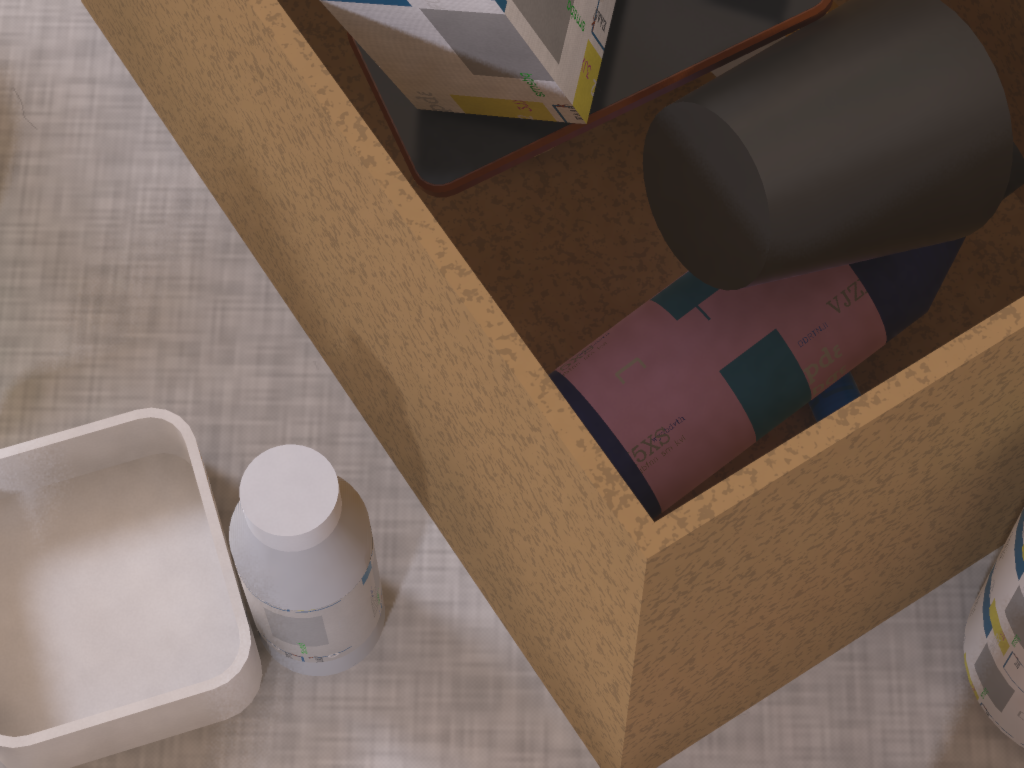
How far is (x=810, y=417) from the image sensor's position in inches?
31.96

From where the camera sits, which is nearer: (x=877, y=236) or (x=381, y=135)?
(x=877, y=236)

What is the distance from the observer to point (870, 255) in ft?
2.288

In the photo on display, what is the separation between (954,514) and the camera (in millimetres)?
712

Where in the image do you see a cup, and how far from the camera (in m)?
(833, 147), 0.663 m

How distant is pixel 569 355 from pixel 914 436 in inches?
9.14

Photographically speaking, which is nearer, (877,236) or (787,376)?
(877,236)

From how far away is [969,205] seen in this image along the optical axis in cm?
69.6

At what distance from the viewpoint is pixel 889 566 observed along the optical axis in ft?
2.356

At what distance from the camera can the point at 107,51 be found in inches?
34.82

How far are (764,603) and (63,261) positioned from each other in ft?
1.056

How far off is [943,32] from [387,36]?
17.0 cm

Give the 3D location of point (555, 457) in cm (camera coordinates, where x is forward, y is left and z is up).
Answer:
(58.7, -1.1, -1.9)

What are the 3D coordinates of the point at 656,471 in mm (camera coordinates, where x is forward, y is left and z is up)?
(745, -48, -29)

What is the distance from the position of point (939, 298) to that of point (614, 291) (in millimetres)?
119

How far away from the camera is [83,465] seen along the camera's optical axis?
798 millimetres

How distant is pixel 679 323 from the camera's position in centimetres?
75.0

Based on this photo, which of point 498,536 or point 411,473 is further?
point 411,473
